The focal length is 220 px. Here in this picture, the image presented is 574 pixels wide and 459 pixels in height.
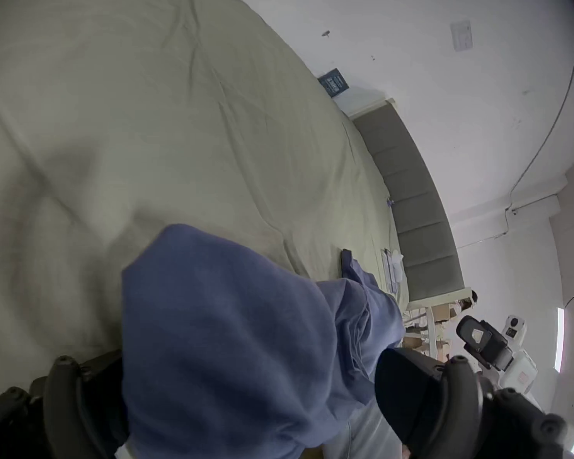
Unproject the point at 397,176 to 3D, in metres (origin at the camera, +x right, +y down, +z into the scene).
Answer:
(0.584, -0.286, 1.061)

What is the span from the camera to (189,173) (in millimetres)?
129

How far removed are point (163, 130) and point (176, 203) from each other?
0.172ft

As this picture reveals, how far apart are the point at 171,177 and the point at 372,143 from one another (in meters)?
1.282

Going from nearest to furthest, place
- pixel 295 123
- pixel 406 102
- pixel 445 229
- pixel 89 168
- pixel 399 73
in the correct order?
pixel 89 168, pixel 295 123, pixel 445 229, pixel 399 73, pixel 406 102

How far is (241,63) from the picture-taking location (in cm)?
24.7

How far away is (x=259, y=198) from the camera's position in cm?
18.5

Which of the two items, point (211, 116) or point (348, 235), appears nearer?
point (211, 116)

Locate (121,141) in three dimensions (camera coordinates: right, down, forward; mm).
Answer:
(-89, -51, 92)

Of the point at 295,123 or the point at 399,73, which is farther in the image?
the point at 399,73

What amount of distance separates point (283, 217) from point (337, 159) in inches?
13.60

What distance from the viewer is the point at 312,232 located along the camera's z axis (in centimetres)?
25.6

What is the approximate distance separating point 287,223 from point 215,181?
8.8cm

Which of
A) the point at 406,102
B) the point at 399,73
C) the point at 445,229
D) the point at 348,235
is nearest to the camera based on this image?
the point at 348,235

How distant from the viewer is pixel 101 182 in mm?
79

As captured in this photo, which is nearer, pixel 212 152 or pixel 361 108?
pixel 212 152

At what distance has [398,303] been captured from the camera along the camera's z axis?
0.756 m

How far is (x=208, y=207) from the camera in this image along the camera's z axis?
13.5 cm

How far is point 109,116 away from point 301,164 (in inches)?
9.34

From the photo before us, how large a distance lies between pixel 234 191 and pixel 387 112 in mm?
1389

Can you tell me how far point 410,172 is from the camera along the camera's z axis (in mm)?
1029

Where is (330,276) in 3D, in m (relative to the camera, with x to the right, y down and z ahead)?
(0.055, 0.057, 0.268)

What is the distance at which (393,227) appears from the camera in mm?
990
